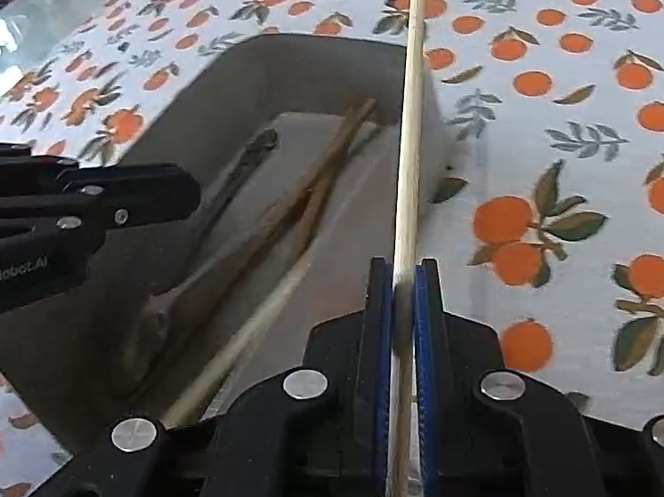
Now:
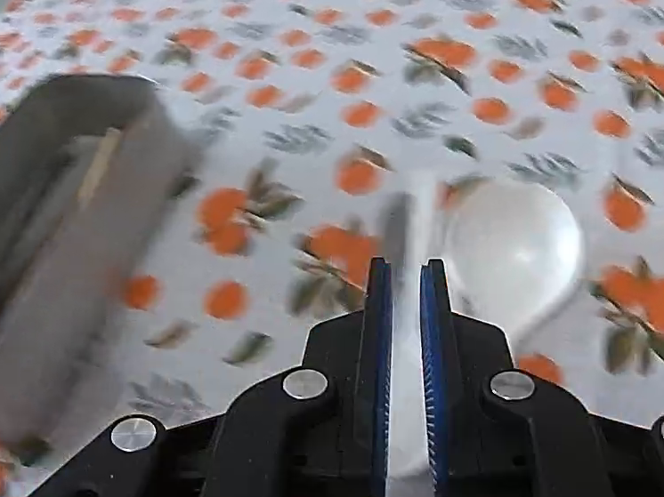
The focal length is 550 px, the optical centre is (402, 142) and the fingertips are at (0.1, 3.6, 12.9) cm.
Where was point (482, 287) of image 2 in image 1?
out of view
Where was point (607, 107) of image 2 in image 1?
out of view
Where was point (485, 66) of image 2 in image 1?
out of view
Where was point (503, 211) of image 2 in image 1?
out of view
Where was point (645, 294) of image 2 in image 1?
out of view
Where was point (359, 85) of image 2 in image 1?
[644, 81]
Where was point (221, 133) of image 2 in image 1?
[483, 124]
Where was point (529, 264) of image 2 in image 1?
out of view
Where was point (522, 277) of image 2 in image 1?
out of view
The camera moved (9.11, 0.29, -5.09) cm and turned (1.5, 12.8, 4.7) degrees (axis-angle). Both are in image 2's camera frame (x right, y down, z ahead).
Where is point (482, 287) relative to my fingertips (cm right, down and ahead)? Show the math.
Match in image 1: out of view, so can't triangulate
Depth ~ 22.2 cm
Right of the camera ~ 3.4 cm
Down from the camera ~ 6.0 cm
Offset = (right, down, depth) - fingertips = (3.4, 6.0, 22.2) - (0.1, 3.6, 12.9) = (3.3, 2.4, 9.3) cm
Between the fingers? no
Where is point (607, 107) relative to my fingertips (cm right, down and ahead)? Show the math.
Match in image 1: out of view, so can't triangulate
Depth ~ 30.9 cm
Right of the camera ~ 12.1 cm
Down from the camera ~ -2.1 cm
Offset = (right, down, depth) - fingertips = (12.1, -2.1, 30.9) - (0.1, 3.6, 12.9) = (12.0, -5.7, 18.0) cm
Between the fingers? no
